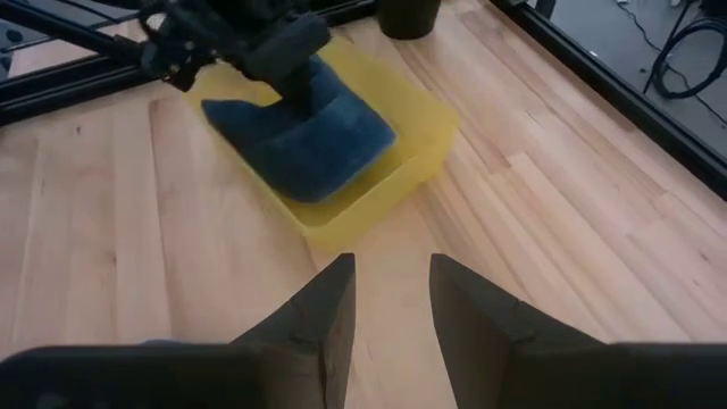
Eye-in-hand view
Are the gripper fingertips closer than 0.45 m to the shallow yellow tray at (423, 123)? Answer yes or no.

yes

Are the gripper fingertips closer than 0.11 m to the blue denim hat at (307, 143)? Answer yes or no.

no

